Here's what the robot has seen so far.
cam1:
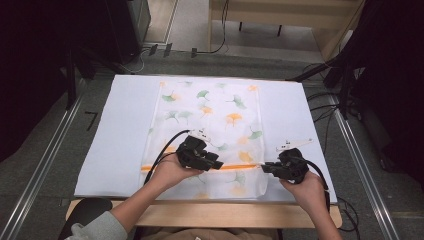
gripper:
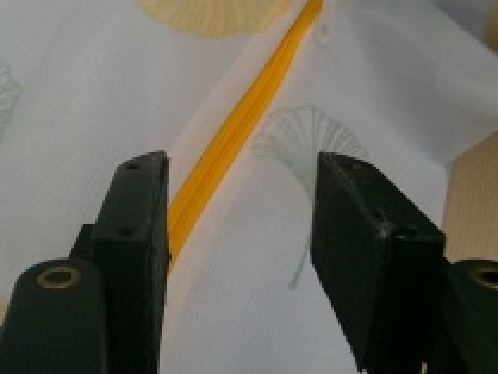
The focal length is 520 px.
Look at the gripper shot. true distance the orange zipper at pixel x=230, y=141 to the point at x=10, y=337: 13.5 centimeters
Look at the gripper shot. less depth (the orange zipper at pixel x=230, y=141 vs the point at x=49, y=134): the point at x=49, y=134
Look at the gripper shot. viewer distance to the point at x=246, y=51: 20.2 centimeters
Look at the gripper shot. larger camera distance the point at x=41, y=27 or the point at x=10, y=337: the point at x=41, y=27
